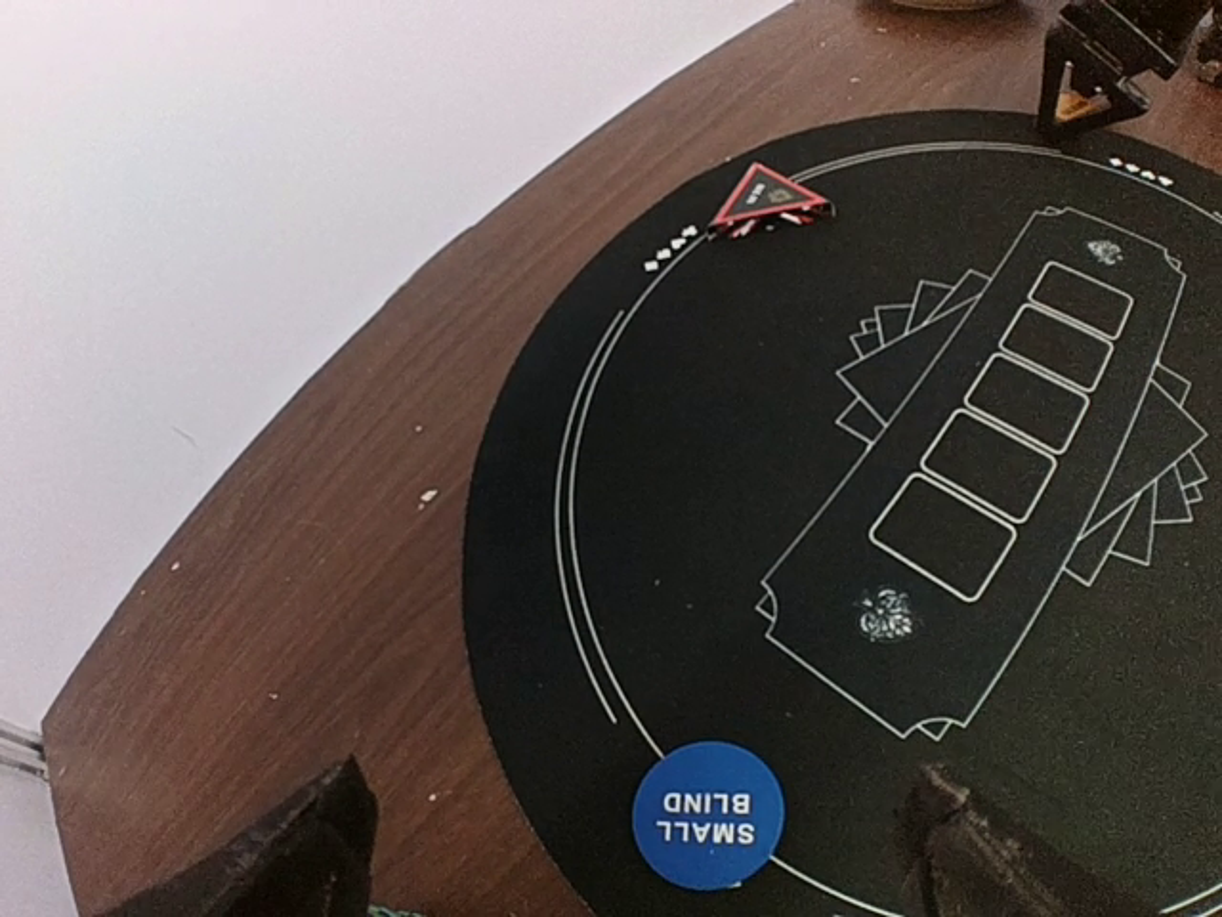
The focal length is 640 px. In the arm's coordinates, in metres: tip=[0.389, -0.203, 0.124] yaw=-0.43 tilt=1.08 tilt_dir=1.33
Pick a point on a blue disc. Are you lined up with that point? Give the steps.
Blue disc: at (711, 803)
Where the gripper would land if lowered straight down: (750, 840)
Error right in the picture ≈ -0.013 m
Error up in the picture ≈ 0.013 m
Picture right, in the arm's axes = (cos(yaw), sin(yaw)) = (cos(-0.43), sin(-0.43)) = (0.909, -0.417)
Picture up, in the arm's axes = (-sin(yaw), cos(yaw)) = (0.417, 0.909)
Move = error right × picture right + error up × picture up = -0.013 × (0.909, -0.417) + 0.013 × (0.417, 0.909) = (-0.006, 0.017) m
New position = tip + move = (0.389, -0.203) + (-0.006, 0.017) = (0.383, -0.186) m
Length of the move = √((-0.006)² + 0.017²) = 0.018 m
Lined up (within 0.02 m)? 0.018 < 0.02, so yes
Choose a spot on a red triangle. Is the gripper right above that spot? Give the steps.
Red triangle: at (753, 201)
Where the gripper would land if lowered straight down: (750, 840)
Error right in the picture ≈ 0.036 m
Error up in the picture ≈ 0.299 m
Picture right, in the arm's axes = (cos(yaw), sin(yaw)) = (cos(-0.43), sin(-0.43)) = (0.909, -0.417)
Picture up, in the arm's axes = (-sin(yaw), cos(yaw)) = (0.417, 0.909)
Move = error right × picture right + error up × picture up = 0.036 × (0.909, -0.417) + 0.299 × (0.417, 0.909) = (0.157, 0.257) m
New position = tip + move = (0.389, -0.203) + (0.157, 0.257) = (0.546, 0.054) m
Length of the move = √(0.157² + 0.257²) = 0.301 m
Lined up (within 0.02 m)? 0.301 ≥ 0.02, so no
